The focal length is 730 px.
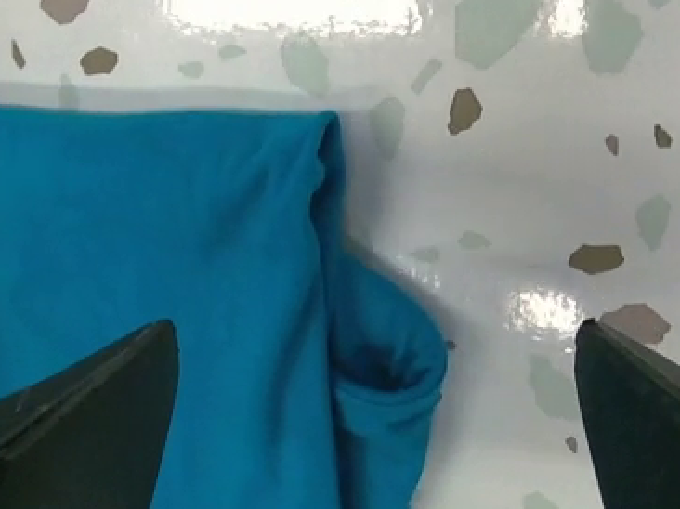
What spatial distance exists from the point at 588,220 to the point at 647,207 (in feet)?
0.049

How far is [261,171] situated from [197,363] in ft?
0.204

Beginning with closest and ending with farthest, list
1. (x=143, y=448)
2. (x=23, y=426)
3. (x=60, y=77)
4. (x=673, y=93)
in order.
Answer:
(x=23, y=426) < (x=143, y=448) < (x=673, y=93) < (x=60, y=77)

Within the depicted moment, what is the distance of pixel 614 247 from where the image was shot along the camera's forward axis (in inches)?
7.37

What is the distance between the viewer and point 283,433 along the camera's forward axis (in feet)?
0.690

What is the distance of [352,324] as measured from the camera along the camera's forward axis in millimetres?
205

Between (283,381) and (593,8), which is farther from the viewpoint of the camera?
(283,381)

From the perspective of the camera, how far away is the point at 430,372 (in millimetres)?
199

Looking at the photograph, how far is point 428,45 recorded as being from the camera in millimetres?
190

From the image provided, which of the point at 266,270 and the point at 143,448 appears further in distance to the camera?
the point at 266,270

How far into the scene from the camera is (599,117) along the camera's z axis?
17.9 cm

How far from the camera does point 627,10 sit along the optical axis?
17.0 centimetres

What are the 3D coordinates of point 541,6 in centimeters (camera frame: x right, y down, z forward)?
(5.0, -6.1, 17.7)

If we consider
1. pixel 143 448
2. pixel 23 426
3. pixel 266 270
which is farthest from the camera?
pixel 266 270

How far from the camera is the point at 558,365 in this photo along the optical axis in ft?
0.661

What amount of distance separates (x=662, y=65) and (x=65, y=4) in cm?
17.4

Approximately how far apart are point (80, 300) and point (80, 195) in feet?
0.112

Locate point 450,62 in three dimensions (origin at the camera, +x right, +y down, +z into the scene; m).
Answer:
(0.029, -0.050, 0.189)

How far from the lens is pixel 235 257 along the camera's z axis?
20.1cm

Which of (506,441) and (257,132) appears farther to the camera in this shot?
(506,441)

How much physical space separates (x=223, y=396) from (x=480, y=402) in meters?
0.075

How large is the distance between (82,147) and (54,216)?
0.025 metres

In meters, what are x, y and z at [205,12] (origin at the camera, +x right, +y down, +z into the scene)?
(-0.038, -0.069, 0.211)
